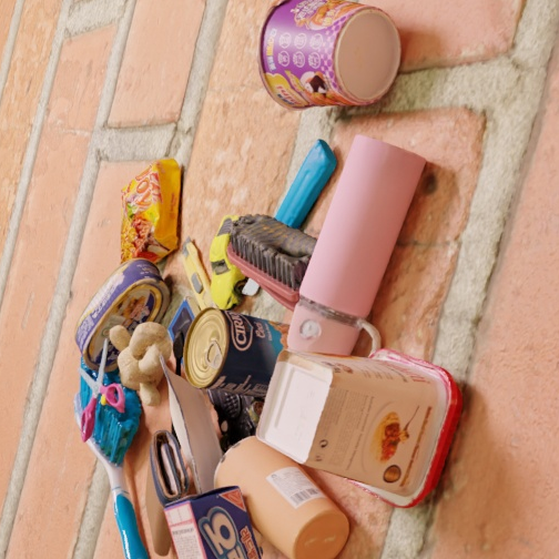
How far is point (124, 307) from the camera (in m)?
1.224
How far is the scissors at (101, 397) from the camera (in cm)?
120.2
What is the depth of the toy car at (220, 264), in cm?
110.3
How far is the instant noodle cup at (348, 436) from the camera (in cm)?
80.0
